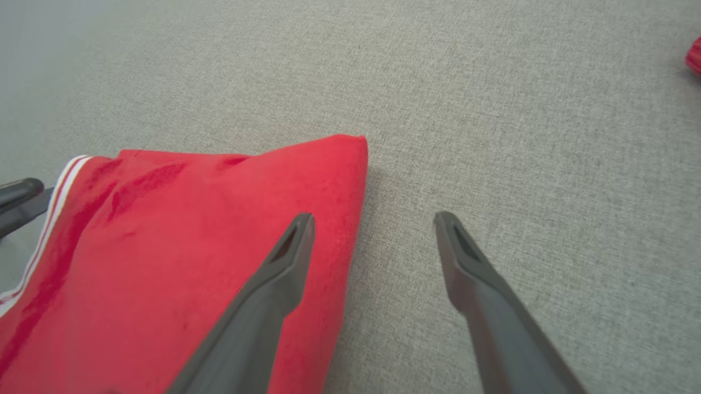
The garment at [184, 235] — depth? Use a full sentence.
From where the picture was taken, the garment at [184, 235] is about 15.7cm away.

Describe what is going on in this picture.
A red piece of fabric with white stripes along one edge lies folded on a grey, woven-looking surface. Two dark gripper fingers reach in from the bottom, and another dark tool tip touches the striped edge at the left. A small part of another red item shows at the upper right edge.

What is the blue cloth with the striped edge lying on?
The cloth with the striped edge is red, not blue, and it lies on a grey textured surface.

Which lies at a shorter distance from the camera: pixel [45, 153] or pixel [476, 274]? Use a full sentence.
In this photo, of pixel [45, 153] and pixel [476, 274], the one closer to the camera is pixel [476, 274].

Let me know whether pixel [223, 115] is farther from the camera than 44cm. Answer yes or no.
no

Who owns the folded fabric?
The photo can't tell.

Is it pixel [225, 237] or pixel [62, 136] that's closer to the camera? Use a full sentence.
From the camera's viewpoint, the closer of pixel [225, 237] and pixel [62, 136] is pixel [225, 237].

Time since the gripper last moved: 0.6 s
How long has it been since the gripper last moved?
It has been 0.6 s since the gripper last moved.

